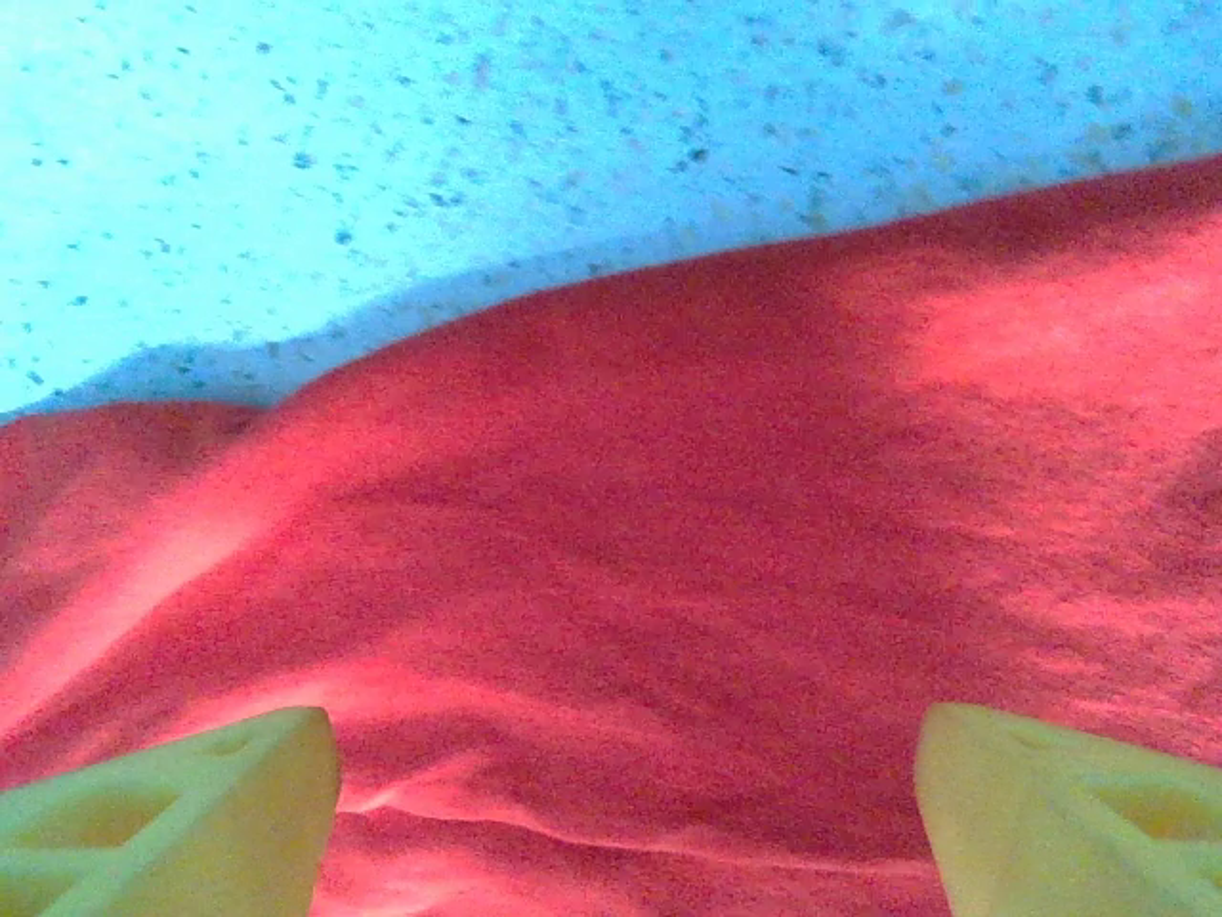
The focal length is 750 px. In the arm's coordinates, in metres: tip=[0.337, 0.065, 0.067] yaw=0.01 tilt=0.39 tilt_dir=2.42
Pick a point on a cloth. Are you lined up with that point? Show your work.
Cloth: pixel (652, 572)
Going straight down, the gripper lands at: (705, 591)
Offset right in the picture ≈ -0.011 m
Offset up in the picture ≈ 0.003 m
Picture right, in the arm's axes = (cos(yaw), sin(yaw)) = (cos(0.01), sin(0.01)) = (1.000, 0.010)
Picture up, in the arm's axes = (-sin(yaw), cos(yaw)) = (-0.010, 1.000)
Move = offset right × picture right + offset up × picture up = -0.011 × (1.000, 0.010) + 0.003 × (-0.010, 1.000) = (-0.011, 0.003) m
New position = tip + move = (0.337, 0.065) + (-0.011, 0.003) = (0.326, 0.068) m
Length of the move = √((-0.011)² + 0.003²) = 0.011 m
Lined up (within 0.02 m)? 0.011 < 0.02, so yes
